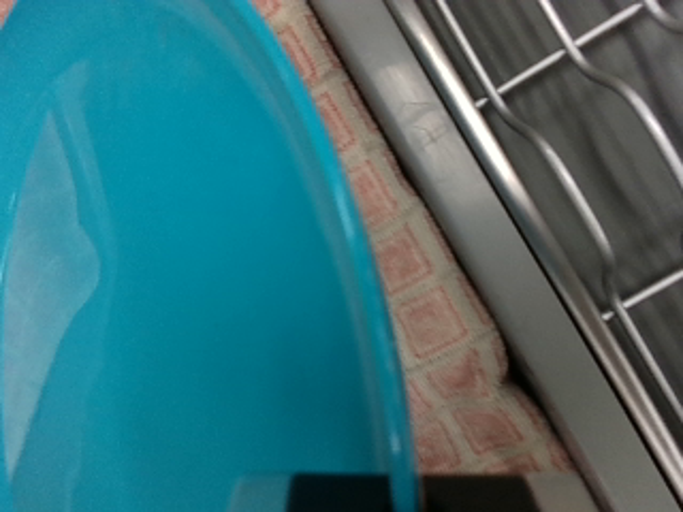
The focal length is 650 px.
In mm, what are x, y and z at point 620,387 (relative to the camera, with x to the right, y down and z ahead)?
(72, 36, 177)

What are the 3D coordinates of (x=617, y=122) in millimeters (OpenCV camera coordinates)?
(104, -52, 257)

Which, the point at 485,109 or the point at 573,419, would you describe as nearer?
the point at 573,419

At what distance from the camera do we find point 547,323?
17.7 cm

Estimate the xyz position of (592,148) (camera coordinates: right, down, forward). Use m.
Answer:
(0.095, -0.042, 0.259)

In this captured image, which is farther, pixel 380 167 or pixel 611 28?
pixel 611 28

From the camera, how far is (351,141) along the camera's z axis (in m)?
0.194

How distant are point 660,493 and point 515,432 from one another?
0.144 feet

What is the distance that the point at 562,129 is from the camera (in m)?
0.260

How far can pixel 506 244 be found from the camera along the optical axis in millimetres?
177

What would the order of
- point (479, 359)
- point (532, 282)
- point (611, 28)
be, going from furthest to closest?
1. point (611, 28)
2. point (479, 359)
3. point (532, 282)

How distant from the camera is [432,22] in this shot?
0.829 feet

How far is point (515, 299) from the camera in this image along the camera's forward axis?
17.8cm

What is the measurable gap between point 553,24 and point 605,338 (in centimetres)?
13.2

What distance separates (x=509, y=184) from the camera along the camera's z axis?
175mm

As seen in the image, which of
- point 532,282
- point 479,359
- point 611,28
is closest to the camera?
point 532,282

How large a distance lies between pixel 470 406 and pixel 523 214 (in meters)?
0.068

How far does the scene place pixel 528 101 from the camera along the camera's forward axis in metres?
0.261

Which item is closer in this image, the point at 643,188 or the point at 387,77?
the point at 387,77

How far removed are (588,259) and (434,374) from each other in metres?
0.096

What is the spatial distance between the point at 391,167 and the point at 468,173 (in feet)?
0.088

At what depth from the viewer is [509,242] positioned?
6.96 inches

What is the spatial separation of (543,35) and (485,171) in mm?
110
